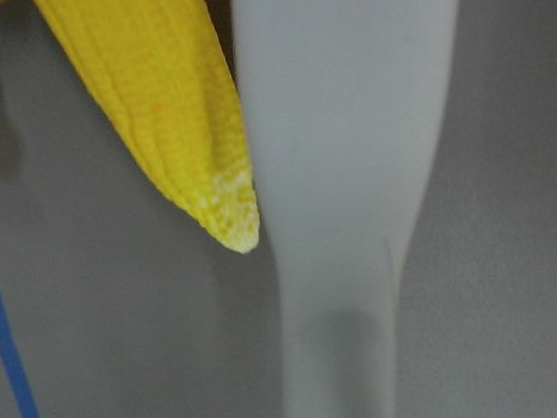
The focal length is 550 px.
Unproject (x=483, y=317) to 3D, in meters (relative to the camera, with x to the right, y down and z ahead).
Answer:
(0.097, 0.051, 0.264)

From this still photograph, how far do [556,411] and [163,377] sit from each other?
206 millimetres

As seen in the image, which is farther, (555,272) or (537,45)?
(555,272)

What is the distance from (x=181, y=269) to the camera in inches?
10.29

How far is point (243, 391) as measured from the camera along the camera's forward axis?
11.64 inches

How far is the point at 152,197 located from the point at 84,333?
3.50 inches

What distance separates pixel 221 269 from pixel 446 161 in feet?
0.37

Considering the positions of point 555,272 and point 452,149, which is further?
point 555,272

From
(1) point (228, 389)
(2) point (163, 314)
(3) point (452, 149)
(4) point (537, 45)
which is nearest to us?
(4) point (537, 45)

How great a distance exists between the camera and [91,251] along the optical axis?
0.26 metres

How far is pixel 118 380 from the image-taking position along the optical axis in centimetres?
29.6

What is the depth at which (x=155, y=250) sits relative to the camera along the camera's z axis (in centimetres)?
25.7

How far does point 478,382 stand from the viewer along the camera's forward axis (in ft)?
0.94

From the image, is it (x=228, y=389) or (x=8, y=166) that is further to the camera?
(x=228, y=389)

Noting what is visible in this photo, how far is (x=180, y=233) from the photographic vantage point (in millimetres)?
252

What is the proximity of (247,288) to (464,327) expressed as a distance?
106 mm

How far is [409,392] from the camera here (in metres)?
0.29

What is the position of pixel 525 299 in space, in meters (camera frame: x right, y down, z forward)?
(0.115, 0.042, 0.258)

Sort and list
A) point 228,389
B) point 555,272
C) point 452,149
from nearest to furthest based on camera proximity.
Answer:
point 452,149, point 555,272, point 228,389

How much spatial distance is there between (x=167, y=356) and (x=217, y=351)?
26 millimetres

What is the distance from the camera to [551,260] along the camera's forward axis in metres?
0.25

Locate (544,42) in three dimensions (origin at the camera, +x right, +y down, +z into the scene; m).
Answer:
(0.100, -0.063, 0.205)
